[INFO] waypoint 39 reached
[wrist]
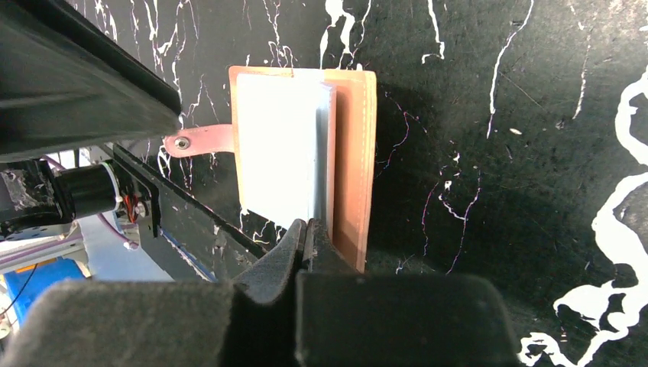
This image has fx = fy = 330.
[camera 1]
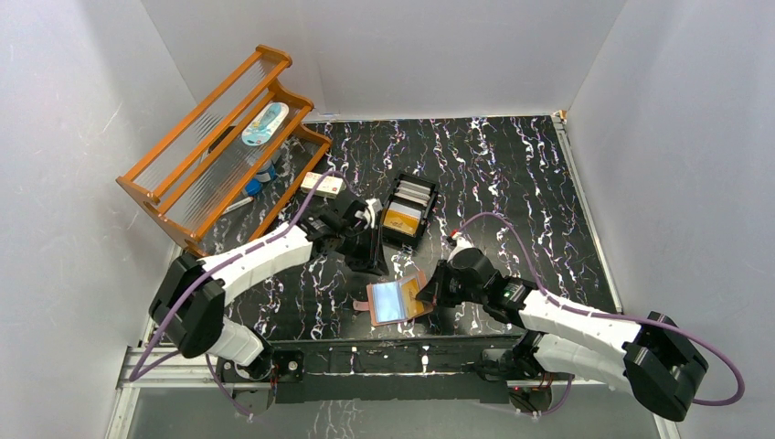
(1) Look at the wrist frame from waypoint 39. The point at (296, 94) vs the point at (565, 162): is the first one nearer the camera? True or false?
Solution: false
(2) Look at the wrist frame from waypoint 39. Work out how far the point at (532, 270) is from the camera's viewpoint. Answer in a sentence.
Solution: It's about 0.139 m away.
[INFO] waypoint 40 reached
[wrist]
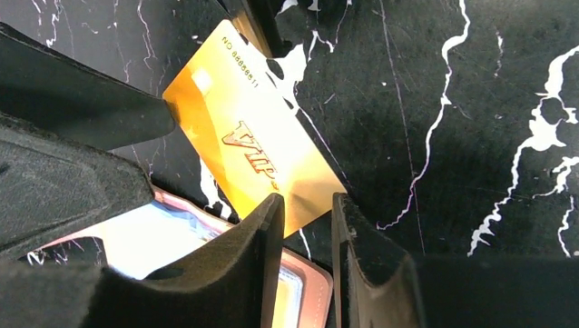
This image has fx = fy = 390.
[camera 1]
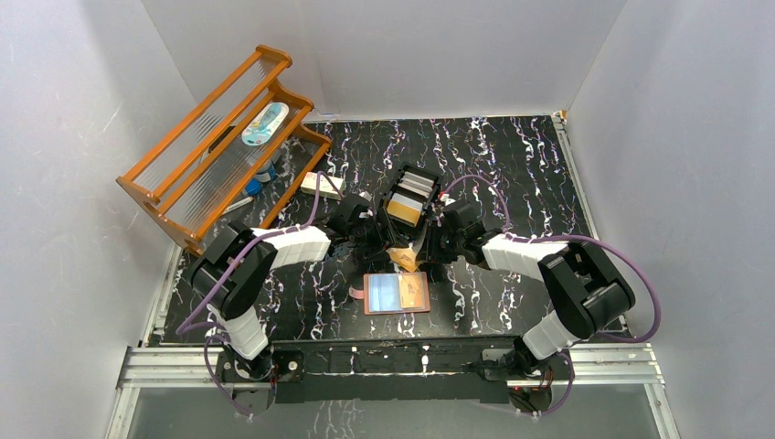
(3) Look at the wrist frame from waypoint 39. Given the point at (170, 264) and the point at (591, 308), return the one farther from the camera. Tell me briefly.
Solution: the point at (170, 264)
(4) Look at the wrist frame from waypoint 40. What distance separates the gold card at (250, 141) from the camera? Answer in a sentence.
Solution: The camera is 0.168 m from the gold card at (250, 141).
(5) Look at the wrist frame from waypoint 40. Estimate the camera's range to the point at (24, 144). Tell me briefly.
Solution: 0.104 m from the camera.
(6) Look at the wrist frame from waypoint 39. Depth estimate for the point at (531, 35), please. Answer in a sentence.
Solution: That's 0.120 m.
